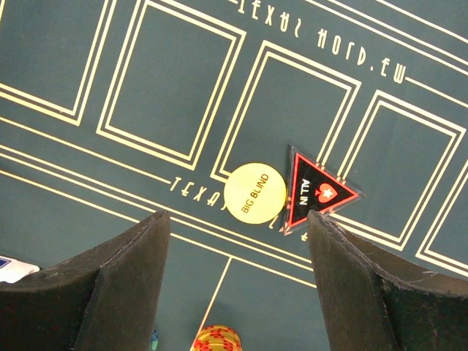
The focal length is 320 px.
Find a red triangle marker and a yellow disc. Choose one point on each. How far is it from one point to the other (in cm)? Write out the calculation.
Red triangle marker: pixel (319, 193), depth ≈ 24.4 cm
Yellow disc: pixel (254, 188), depth ≈ 24.6 cm
Difference in the image plane ≈ 5.0 cm
Depth difference = 24.6 - 24.4 = 0.2 cm
Total distance = √(difference in the image plane² + depth difference²) = √(5.0² + 0.2²) = 5.0 cm
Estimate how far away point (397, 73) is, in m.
0.233
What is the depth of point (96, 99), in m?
0.233
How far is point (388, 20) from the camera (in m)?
0.225
